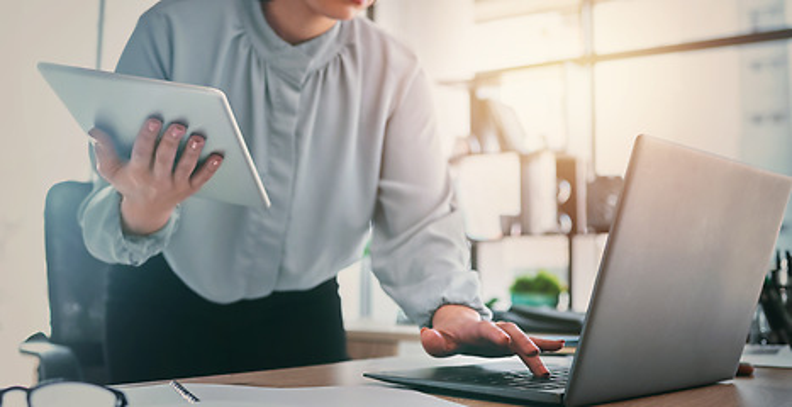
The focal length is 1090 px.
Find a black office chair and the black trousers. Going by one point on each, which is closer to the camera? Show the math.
Black office chair: at (70, 295), depth ≈ 183.5 cm
Black trousers: at (212, 328), depth ≈ 166.4 cm
Depths: 166.4 < 183.5
Closer to the camera: black trousers
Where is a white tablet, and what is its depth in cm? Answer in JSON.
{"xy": [168, 105], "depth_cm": 123.8}
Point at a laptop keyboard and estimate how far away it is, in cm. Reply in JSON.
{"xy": [506, 379], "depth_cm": 117.0}
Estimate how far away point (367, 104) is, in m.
1.733
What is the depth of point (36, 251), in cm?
166.9
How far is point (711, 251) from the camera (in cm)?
116.9
